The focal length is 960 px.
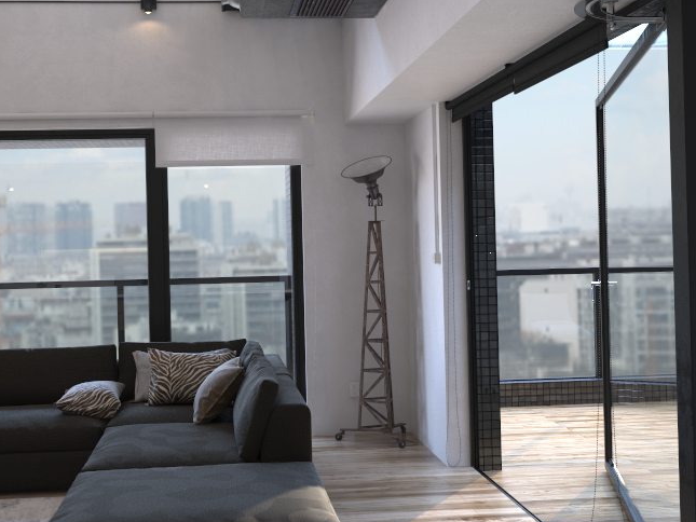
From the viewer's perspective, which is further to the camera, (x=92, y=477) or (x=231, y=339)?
(x=231, y=339)

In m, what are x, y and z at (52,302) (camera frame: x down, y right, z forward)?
(0.27, -1.93, 6.16)

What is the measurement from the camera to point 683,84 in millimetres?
2869

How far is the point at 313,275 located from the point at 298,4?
6.90 ft

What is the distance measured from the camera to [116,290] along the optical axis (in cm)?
622

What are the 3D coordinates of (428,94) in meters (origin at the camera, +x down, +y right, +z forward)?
(-0.89, 0.43, 5.11)

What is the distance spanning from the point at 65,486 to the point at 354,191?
264cm

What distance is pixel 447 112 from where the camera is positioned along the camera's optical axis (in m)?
5.42

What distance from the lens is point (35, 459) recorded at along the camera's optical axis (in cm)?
489

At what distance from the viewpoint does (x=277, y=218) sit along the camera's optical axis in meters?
6.36

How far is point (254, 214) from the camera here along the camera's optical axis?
6336mm

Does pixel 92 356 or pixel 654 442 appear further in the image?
pixel 92 356

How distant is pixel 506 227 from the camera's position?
4318 cm

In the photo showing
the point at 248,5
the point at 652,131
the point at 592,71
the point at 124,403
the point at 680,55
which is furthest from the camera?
the point at 592,71

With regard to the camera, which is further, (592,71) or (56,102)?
(592,71)

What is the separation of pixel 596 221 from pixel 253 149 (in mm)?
37931

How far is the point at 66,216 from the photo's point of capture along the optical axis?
616 cm

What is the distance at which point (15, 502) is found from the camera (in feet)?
15.6

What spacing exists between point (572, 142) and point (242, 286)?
38056 millimetres

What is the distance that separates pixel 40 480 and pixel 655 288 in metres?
3.18

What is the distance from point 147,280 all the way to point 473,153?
90.7 inches

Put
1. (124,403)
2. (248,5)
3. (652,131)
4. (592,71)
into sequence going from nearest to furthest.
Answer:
(652,131) < (248,5) < (124,403) < (592,71)

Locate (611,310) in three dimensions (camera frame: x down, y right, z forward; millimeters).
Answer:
(254, 1368, 5090)
